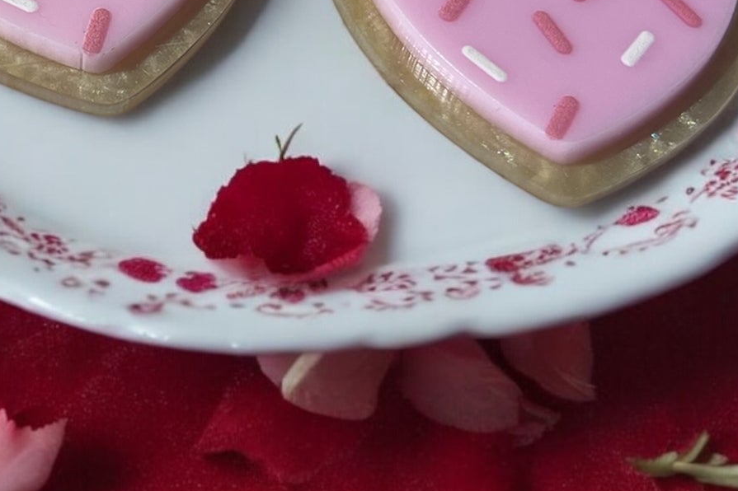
[INFO] the green leaf near (715, 471)–the pink rose petal near (331, 381) distance: 3.6 centimeters
[INFO] true distance the point at (143, 307) to the point at (144, 90): 2.6 centimeters
[INFO] the pink rose petal near (331, 381) depth (from camera): 21.3 centimeters
